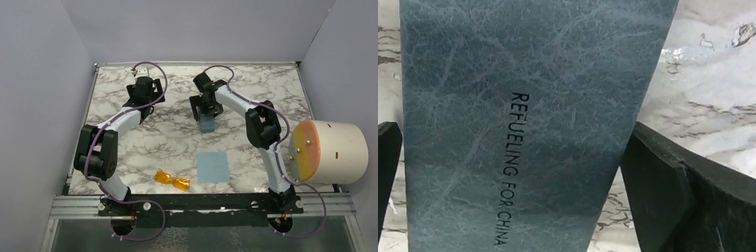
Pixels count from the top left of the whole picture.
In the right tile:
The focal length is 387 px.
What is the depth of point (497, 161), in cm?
11.5
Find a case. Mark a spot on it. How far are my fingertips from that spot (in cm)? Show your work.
Where the fingertips would meet: at (508, 129), depth ~ 14.9 cm
Case: at (538, 44), depth ~ 9.4 cm
Ahead = object depth - fingertip depth = 9.4 - 14.9 = -5.5 cm
Right of the fingertips ~ 1.0 cm
Down from the fingertips ~ -2.7 cm
Distance = sqrt(ahead**2 + right**2 + down**2) = sqrt((-5.5)**2 + 1.0**2 + (-2.7)**2) = 6.2 cm
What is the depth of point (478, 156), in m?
0.115
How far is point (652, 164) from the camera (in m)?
0.114
